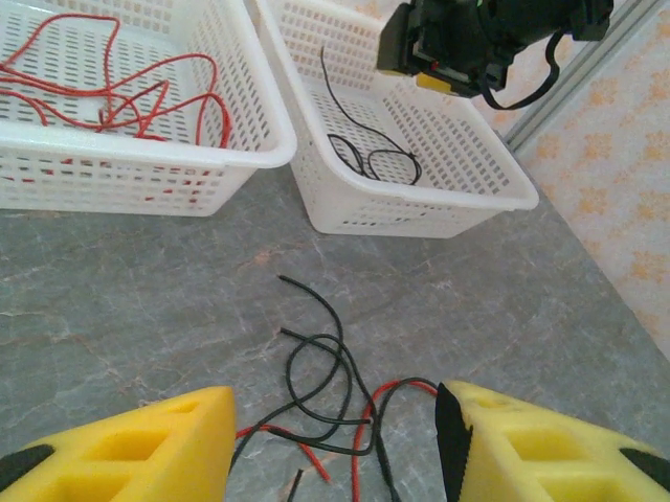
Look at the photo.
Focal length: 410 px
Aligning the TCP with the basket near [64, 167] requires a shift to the left.
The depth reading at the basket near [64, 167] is 248 millimeters.
